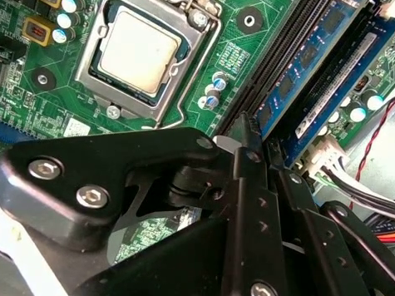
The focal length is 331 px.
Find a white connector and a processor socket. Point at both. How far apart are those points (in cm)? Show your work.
White connector: pixel (328, 159), depth ~ 15.9 cm
Processor socket: pixel (140, 50), depth ~ 15.1 cm
Offset in the image plane ~ 10.2 cm
Depth offset = 15.9 - 15.1 = 0.8 cm
Total distance = sqrt(offset in the image plane**2 + depth offset**2) = sqrt(10.2**2 + 0.8**2) = 10.2 cm
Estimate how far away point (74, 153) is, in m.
0.084
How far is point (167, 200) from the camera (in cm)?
11.2
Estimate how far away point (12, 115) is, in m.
0.173
